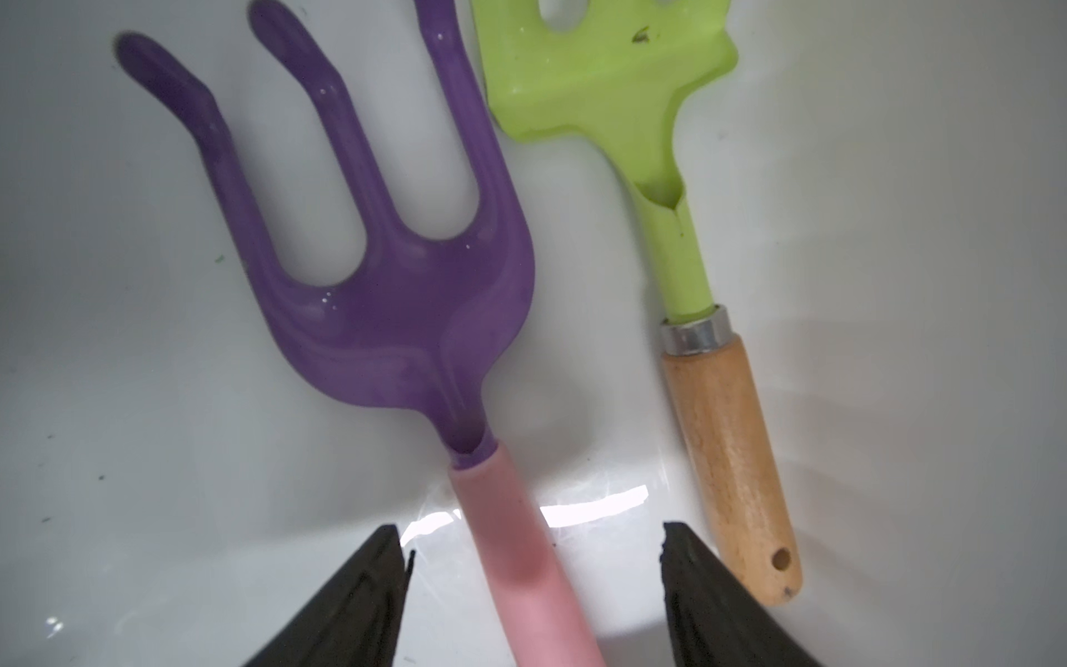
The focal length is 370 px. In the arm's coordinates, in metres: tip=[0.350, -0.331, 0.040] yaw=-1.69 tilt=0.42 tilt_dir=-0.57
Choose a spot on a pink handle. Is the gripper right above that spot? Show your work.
Pink handle: at (546, 628)
Spot straight below the gripper: (527, 527)
Offset right in the picture ~ 0.005 m
Offset up in the picture ~ -0.026 m
Picture right, in the arm's axes = (cos(yaw), sin(yaw)) = (cos(-1.69), sin(-1.69)) = (-0.119, -0.993)
Picture up, in the arm's axes = (-sin(yaw), cos(yaw)) = (0.993, -0.119)
Move = offset right * picture right + offset up * picture up = 0.005 * (-0.119, -0.993) + (-0.026) * (0.993, -0.119) = (-0.026, -0.002) m
Goal = tip + move = (0.350, -0.331) + (-0.026, -0.002) = (0.324, -0.333) m
Length of the move = sqrt((-0.026)**2 + (-0.002)**2) = 0.026 m
Lined up (within 0.02 m)? 0.026 >= 0.02, so no
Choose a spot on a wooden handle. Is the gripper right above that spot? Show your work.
Wooden handle: at (713, 387)
Spot straight below the gripper: (527, 527)
Offset right in the picture ~ 0.051 m
Offset up in the picture ~ 0.035 m
Picture right, in the arm's axes = (cos(yaw), sin(yaw)) = (cos(-1.69), sin(-1.69)) = (-0.119, -0.993)
Picture up, in the arm's axes = (-sin(yaw), cos(yaw)) = (0.993, -0.119)
Move = offset right * picture right + offset up * picture up = 0.051 * (-0.119, -0.993) + 0.035 * (0.993, -0.119) = (0.029, -0.055) m
Goal = tip + move = (0.350, -0.331) + (0.029, -0.055) = (0.379, -0.386) m
Length of the move = sqrt(0.029**2 + (-0.055)**2) = 0.062 m
Lined up (within 0.02 m)? 0.062 >= 0.02, so no
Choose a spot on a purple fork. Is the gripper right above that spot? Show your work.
Purple fork: at (394, 339)
Spot straight below the gripper: (527, 527)
Offset right in the picture ~ -0.034 m
Offset up in the picture ~ 0.048 m
Picture right, in the arm's axes = (cos(yaw), sin(yaw)) = (cos(-1.69), sin(-1.69)) = (-0.119, -0.993)
Picture up, in the arm's axes = (-sin(yaw), cos(yaw)) = (0.993, -0.119)
Move = offset right * picture right + offset up * picture up = -0.034 * (-0.119, -0.993) + 0.048 * (0.993, -0.119) = (0.052, 0.028) m
Goal = tip + move = (0.350, -0.331) + (0.052, 0.028) = (0.402, -0.303) m
Length of the move = sqrt(0.052**2 + 0.028**2) = 0.059 m
Lined up (within 0.02 m)? 0.059 >= 0.02, so no
